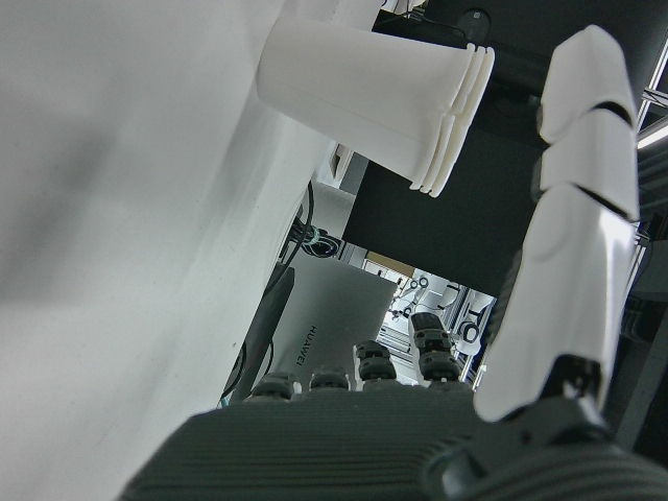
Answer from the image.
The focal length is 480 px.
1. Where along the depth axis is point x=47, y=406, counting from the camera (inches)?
Approximately 7.8 inches
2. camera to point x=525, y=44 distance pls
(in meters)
Approximately 0.657 meters
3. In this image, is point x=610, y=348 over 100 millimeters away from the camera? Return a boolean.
False
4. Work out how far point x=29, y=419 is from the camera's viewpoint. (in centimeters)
Approximately 19.0 centimeters
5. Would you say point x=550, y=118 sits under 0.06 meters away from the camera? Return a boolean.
False
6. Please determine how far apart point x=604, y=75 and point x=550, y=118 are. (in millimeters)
Approximately 13 millimeters
